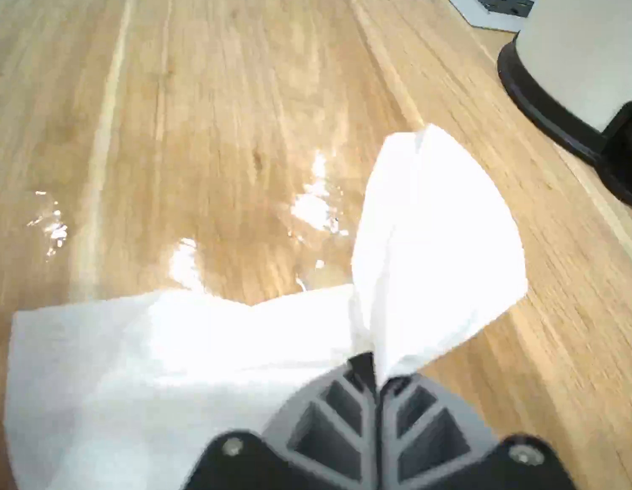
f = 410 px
Q: Given 40 centimetres, is the spot at x=511, y=89 nearer the camera than that? Write 1 for yes and 0 for no.
A: 1
Q: is the camera less than 60 centimetres away from the spot at x=246, y=47
Write 1 for yes and 0 for no.
A: 1
Q: Less than 6 centimetres between the lens and the spot at x=134, y=412? Write 1 for yes and 0 for no.
A: 0
Q: How far does the spot at x=214, y=361 lie from the point of view of this shot? Answer in centimeters.
A: The spot at x=214, y=361 sits about 14.3 centimetres away.
